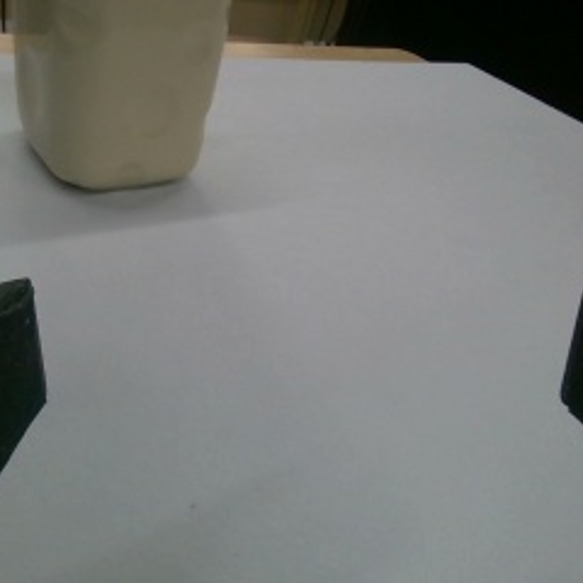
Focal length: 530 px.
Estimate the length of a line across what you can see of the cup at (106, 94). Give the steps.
Physical span ≈ 9.7 cm
Edge pixels: (18, 94), (212, 94)
Span in pixels = 212 - 18 = 194 px
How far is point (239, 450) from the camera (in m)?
0.174
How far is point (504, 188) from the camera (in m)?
0.399
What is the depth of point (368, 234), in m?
0.300
